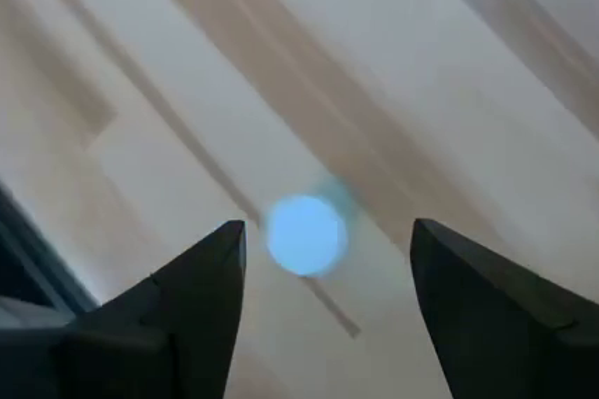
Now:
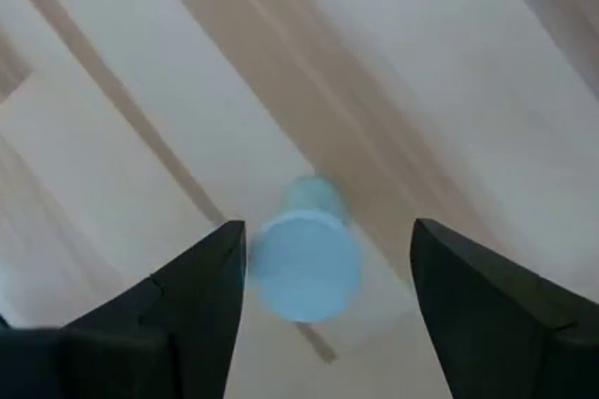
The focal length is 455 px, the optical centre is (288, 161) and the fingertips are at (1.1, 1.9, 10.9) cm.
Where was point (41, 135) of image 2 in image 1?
[123, 161]
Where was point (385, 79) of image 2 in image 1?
[381, 97]
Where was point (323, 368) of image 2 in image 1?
[350, 343]
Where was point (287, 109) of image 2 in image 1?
[305, 125]
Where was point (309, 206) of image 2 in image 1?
[325, 200]
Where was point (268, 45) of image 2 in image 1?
[287, 78]
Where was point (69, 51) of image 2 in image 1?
[142, 96]
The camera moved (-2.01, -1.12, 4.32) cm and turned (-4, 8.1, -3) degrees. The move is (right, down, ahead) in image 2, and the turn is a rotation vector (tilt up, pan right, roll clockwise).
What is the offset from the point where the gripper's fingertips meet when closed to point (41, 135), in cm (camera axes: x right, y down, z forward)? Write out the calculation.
Match in image 1: (123, 161)
Lens distortion: small
With the camera's turn undone = (123, 161) rotated by (4, -8.1, 3) degrees = (46, 117)
Shift in y = 117 - 135 = -18 px
Pixels from centre = 117 - 161 = -44 px
Depth = (focal length · move down - pixels from centre · move ahead) / shift = (455 · (-1.12) - (-44) · 4.32) / (-18) = (-509.6 - (-190.08)) / (-18) = -319.52 / (-18) = 17.8 cm
Right of the camera = (x - centre x) · depth / focal length = (41 - 288) · 17.8 / 455 = -9.7 cm
Down from the camera = (y - centre y) · depth / focal length = (135 - 161) · 17.8 / 455 = -1.0 cm
Offset = (right, down, depth) - fingertips = (-9.7, -1.0, 17.8) - (1.1, 1.9, 10.9) = (-10.8, -2.9, 6.9) cm
Would the fingertips close on that exact spot? no
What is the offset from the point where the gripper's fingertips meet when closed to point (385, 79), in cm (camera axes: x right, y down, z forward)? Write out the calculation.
Match in image 1: (381, 97)
Lens distortion: small
With the camera's turn undone = (381, 97) rotated by (4, -8.1, 3) degrees = (320, 69)
Shift in x = 320 - 385 = -65 px
Pixels from centre = 320 - 288 = 32 px
Depth = (focal length · move right - pixels from centre · move ahead) / shift = (455 · (-2.01) - 32 · 4.32) / (-65) = (-914.55 - 138.24) / (-65) = -1052.79 / (-65) = 16.2 cm
Right of the camera = (x - centre x) · depth / focal length = (385 - 288) · 16.2 / 455 = 3.5 cm
Down from the camera = (y - centre y) · depth / focal length = (79 - 161) · 16.2 / 455 = -2.9 cm
Offset = (right, down, depth) - fingertips = (3.5, -2.9, 16.2) - (1.1, 1.9, 10.9) = (2.4, -4.8, 5.3) cm
Would the fingertips close on that exact spot? no
